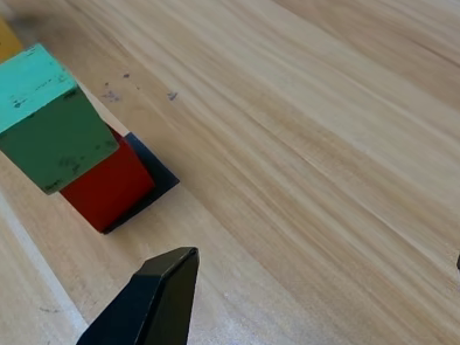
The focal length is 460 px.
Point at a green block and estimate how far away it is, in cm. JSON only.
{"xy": [28, 103], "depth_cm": 18.6}
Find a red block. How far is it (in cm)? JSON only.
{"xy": [118, 181], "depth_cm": 23.8}
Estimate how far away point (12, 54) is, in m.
0.308
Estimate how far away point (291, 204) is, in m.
0.243
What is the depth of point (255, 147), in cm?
26.6
